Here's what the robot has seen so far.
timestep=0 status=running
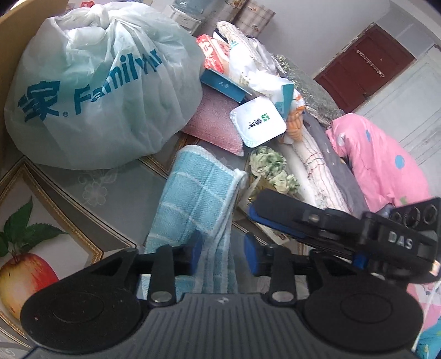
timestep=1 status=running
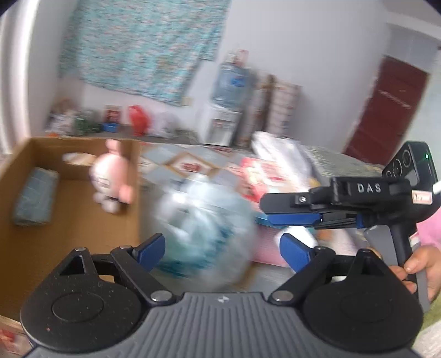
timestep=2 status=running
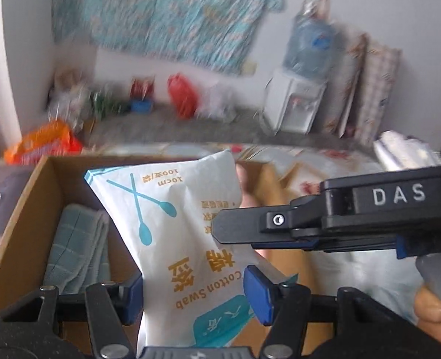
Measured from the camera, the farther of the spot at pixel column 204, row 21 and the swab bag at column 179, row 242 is the spot at pixel column 204, row 21.
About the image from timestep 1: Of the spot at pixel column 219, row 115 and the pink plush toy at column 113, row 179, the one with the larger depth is the spot at pixel column 219, row 115.
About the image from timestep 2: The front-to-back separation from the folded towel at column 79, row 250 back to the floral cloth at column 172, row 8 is 105.9 cm.
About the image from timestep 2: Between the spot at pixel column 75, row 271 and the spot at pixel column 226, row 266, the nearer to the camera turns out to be the spot at pixel column 226, row 266.
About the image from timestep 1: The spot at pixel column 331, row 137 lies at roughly 232.9 cm from the camera.
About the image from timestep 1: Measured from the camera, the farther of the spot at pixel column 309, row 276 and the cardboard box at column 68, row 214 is the cardboard box at column 68, row 214.
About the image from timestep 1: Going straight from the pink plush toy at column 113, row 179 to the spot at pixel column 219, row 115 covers 144.4 cm.
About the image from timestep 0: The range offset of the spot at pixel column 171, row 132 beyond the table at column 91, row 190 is 4.7 cm.
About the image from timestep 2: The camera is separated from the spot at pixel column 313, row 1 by 129.2 cm.
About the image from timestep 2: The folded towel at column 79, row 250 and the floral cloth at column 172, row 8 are 150.5 cm apart.
